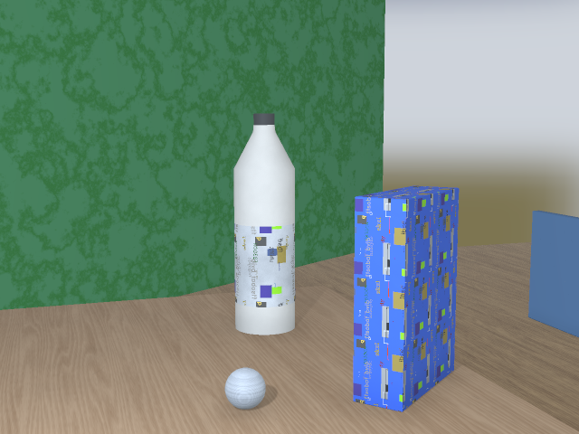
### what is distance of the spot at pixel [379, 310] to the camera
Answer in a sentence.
The distance from the camera to the spot at pixel [379, 310] is 30.5in.

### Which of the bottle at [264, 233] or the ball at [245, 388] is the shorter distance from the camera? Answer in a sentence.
Measured from the camera, the closer of the bottle at [264, 233] and the ball at [245, 388] is the ball.

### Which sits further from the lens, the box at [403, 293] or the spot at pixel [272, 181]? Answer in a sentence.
Between the spot at pixel [272, 181] and the box at [403, 293], the greater distance from the camera belongs to the spot at pixel [272, 181].

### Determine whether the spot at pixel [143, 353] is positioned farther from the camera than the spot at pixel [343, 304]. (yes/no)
no

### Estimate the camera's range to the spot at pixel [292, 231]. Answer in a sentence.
In camera coordinates, the spot at pixel [292, 231] has a depth of 41.9in.

